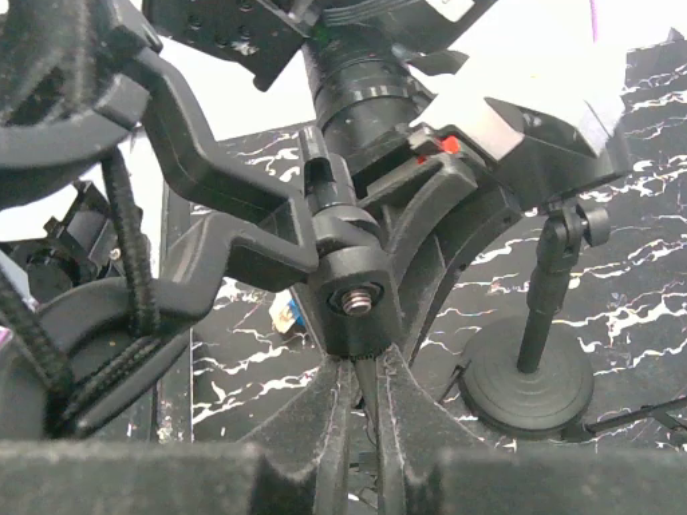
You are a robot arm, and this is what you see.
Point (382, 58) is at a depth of 259 millimeters.
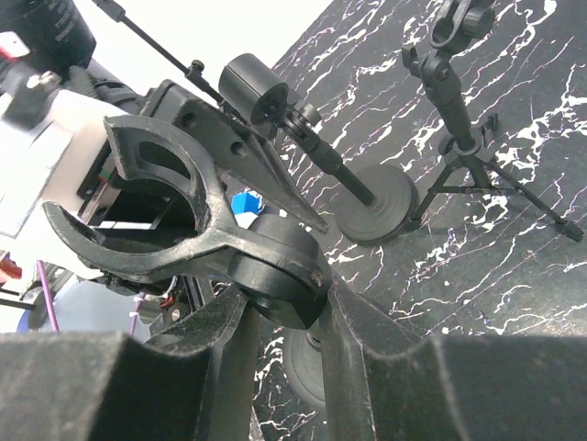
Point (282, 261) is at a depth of 100 millimeters.
